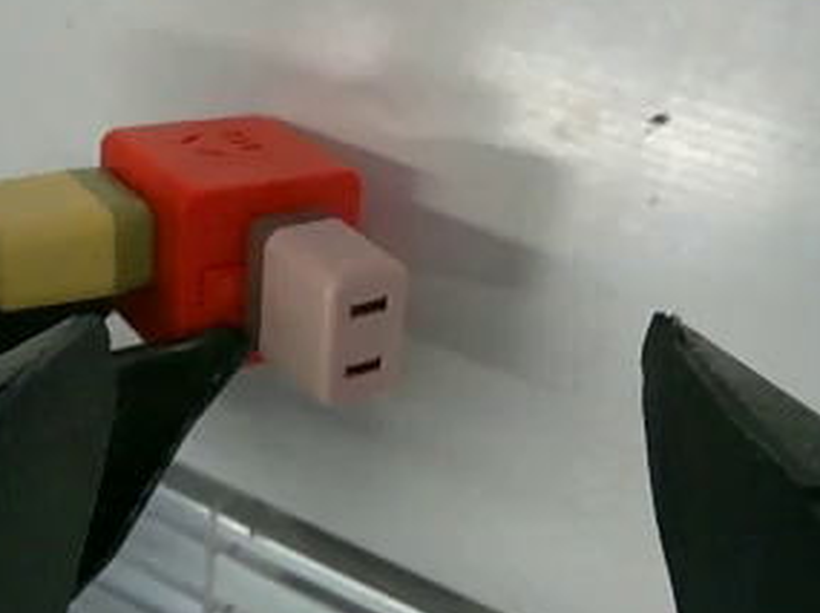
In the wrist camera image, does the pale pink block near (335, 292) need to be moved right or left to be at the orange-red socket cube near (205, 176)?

left

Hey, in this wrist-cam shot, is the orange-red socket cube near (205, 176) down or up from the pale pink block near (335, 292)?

up

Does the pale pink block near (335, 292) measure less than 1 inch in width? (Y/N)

N

